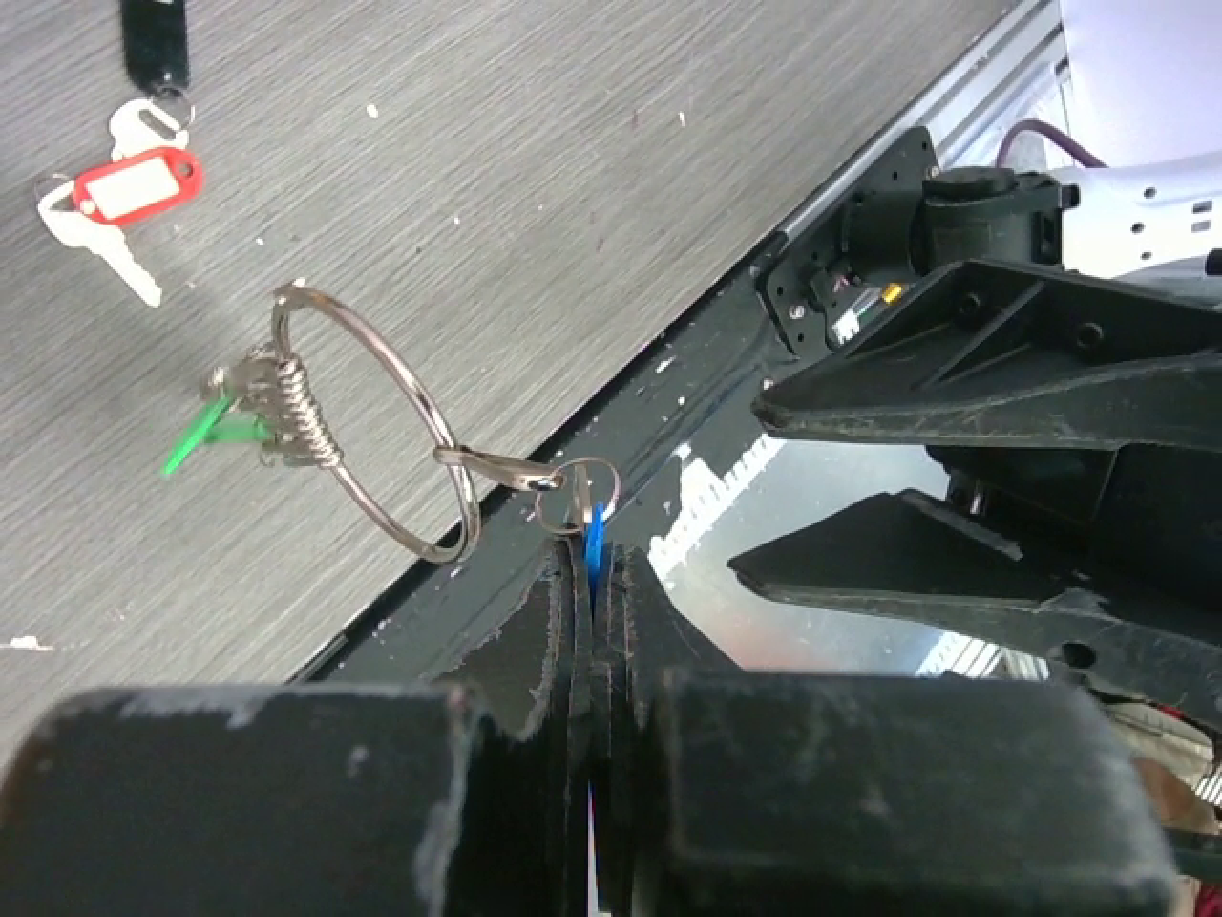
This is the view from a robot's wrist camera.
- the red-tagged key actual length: 4.8 centimetres
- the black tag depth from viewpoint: 28.9 centimetres
